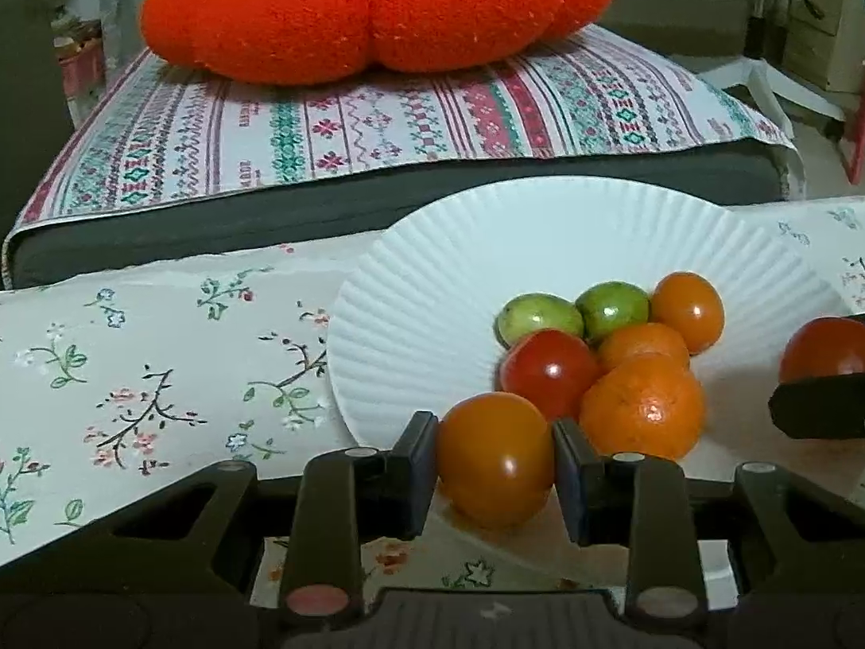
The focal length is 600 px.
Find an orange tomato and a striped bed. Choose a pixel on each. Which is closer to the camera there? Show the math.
Orange tomato: at (496, 456), depth: about 13.9 cm
Striped bed: at (385, 130), depth: about 34.3 cm
Depths: 13.9 < 34.3
Closer to the camera: orange tomato
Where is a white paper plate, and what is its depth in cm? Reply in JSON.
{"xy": [574, 250], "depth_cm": 28.8}
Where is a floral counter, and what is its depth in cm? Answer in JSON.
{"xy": [75, 377], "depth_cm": 22.1}
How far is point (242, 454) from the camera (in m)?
0.209
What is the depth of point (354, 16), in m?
0.312
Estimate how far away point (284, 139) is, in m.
0.329
